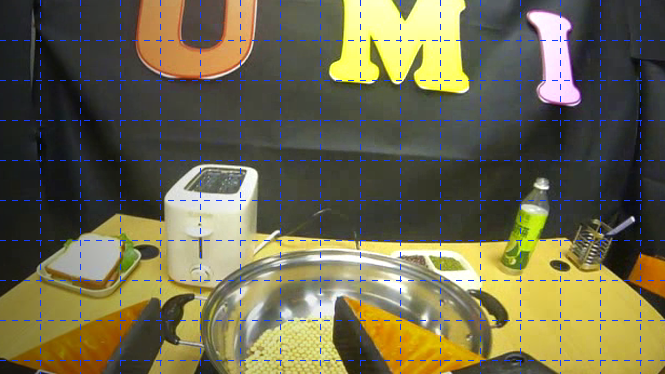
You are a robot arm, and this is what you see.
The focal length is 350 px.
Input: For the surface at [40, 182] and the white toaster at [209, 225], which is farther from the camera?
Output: surface at [40, 182]
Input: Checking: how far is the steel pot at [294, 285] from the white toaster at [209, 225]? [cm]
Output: 14.3
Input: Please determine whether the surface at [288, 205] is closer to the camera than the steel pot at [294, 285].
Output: no
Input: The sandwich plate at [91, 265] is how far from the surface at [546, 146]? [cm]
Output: 102.7
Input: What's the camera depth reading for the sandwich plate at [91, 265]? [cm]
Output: 38.4
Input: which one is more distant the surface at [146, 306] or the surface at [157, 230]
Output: surface at [157, 230]
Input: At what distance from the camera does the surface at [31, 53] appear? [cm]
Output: 51.7
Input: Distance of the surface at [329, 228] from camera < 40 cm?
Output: no
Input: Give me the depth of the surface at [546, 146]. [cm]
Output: 79.4
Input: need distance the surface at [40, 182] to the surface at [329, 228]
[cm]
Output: 69.8
